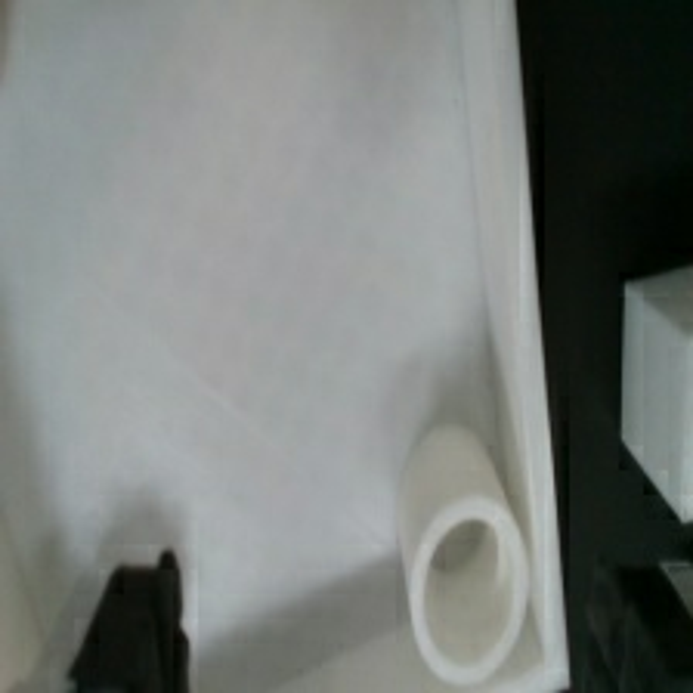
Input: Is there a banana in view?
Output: No, there is no banana in view.
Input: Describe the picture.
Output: A blurry close view shows a white hollow cylinder standing in the corner of a white surface with a raised rim, with a dark area and part of another white object to the right and dark gripper fingers at the bottom.
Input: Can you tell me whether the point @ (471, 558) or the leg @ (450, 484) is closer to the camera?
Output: That would be the leg.
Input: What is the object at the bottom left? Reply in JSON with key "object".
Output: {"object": "black gripper finger"}
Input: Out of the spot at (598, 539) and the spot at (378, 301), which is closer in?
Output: The spot at (378, 301), I think.
